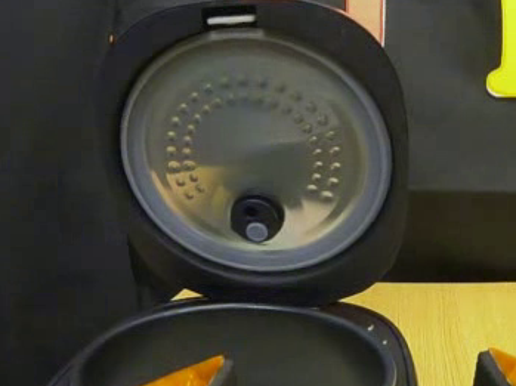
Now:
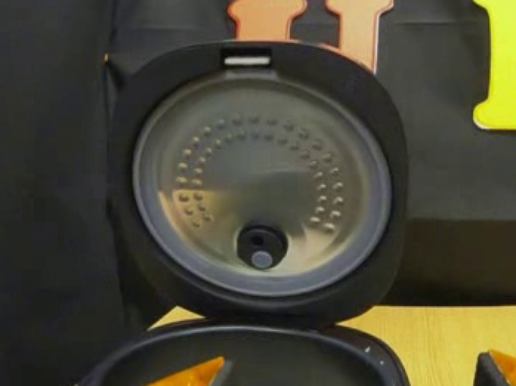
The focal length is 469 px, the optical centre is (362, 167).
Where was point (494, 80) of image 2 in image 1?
[506, 46]
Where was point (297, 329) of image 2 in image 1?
[296, 305]
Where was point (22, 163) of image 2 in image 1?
[29, 148]
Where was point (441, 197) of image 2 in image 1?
[452, 168]
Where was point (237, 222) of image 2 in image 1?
[231, 193]
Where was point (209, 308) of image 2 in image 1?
[204, 284]
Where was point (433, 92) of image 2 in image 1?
[444, 60]
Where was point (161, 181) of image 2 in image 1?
[150, 151]
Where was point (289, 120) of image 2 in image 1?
[278, 81]
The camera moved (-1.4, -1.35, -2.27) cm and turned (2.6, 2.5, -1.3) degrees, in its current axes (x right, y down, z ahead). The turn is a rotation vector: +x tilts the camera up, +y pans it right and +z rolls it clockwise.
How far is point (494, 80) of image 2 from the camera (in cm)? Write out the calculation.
In image 1: (506, 46)
Lens distortion: too large to triangulate
Depth by eye ≈ 72.3 cm
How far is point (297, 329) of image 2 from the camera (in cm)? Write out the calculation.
In image 1: (296, 305)
Lens distortion: too large to triangulate
Depth by eye ≈ 33.1 cm
